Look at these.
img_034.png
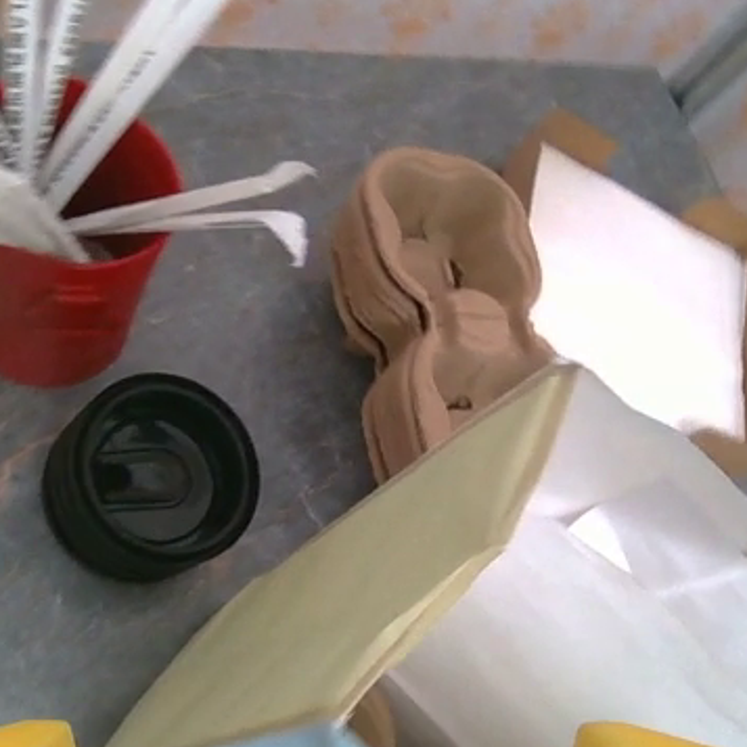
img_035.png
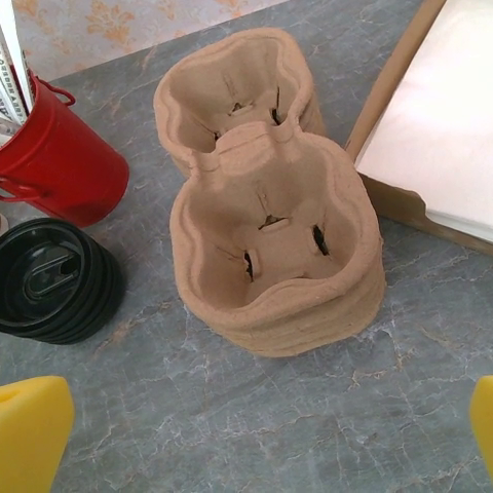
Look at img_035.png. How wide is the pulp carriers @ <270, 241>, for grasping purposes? 0.104 meters
